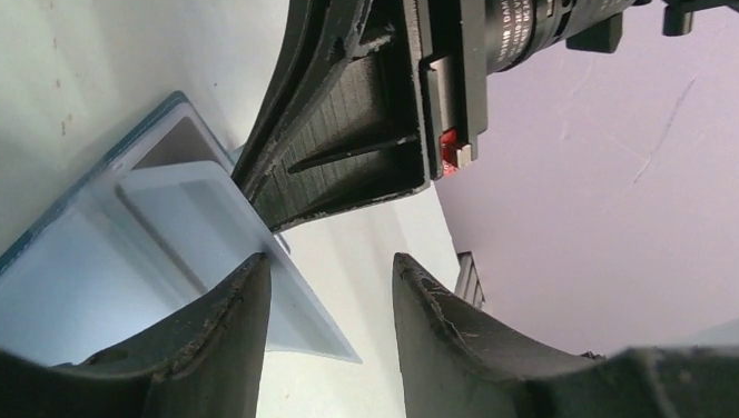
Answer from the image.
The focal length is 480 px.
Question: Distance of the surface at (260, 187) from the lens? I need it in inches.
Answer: It's about 6.7 inches away.

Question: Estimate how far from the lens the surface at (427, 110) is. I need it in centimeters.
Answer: 17.2 centimeters, roughly.

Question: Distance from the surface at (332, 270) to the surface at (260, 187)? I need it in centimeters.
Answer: roughly 15.1 centimeters

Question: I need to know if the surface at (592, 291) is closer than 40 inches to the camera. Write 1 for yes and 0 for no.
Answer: 1

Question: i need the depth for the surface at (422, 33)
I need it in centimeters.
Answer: That's 15.7 centimeters.

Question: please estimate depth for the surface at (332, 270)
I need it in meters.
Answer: Estimated at 0.313 meters.

